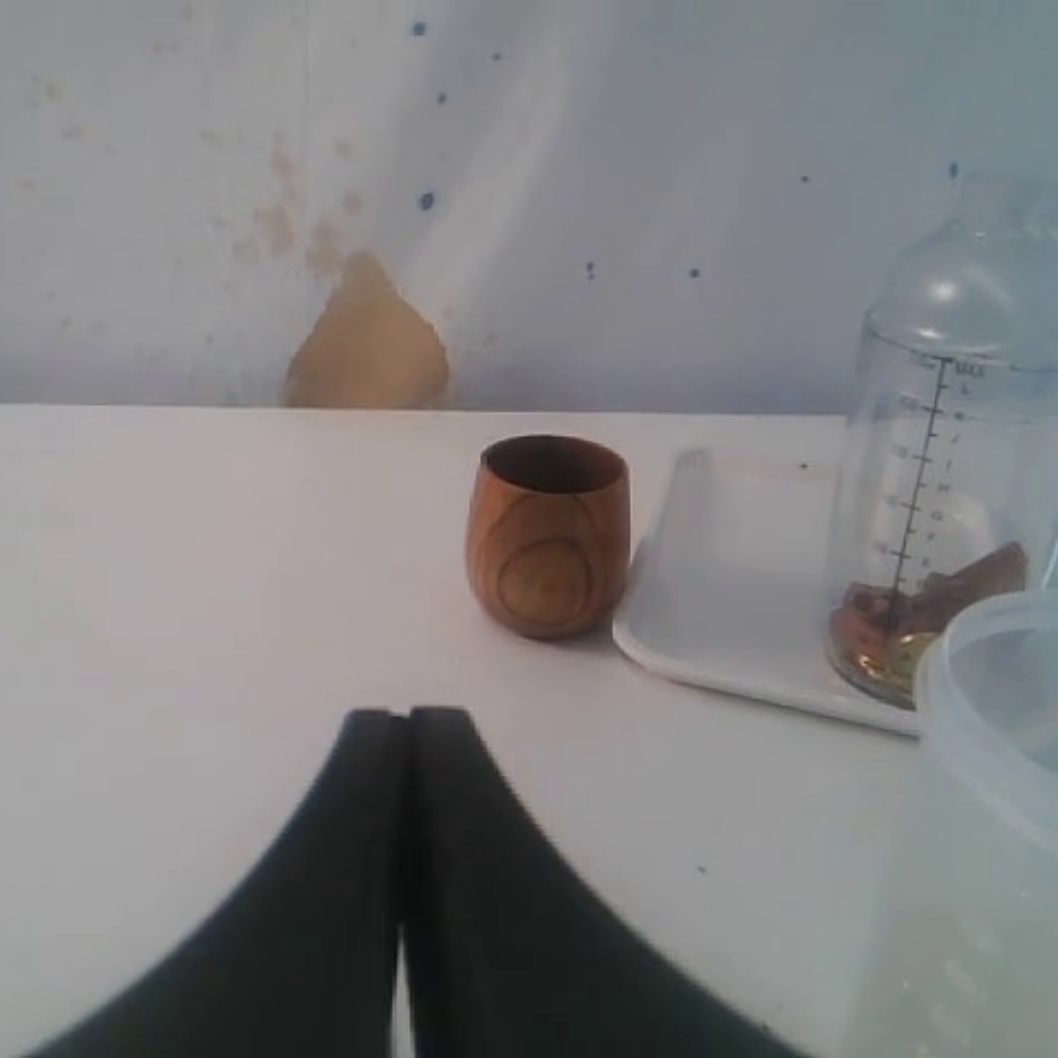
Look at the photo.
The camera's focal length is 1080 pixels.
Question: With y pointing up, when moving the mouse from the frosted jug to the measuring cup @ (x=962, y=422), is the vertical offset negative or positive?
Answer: positive

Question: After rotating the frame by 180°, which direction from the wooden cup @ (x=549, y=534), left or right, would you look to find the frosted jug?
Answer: left

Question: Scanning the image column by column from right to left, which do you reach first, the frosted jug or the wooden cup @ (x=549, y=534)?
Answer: the frosted jug

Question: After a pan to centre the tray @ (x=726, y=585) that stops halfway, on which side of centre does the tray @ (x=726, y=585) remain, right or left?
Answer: right

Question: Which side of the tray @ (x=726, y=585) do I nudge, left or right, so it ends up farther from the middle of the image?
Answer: left

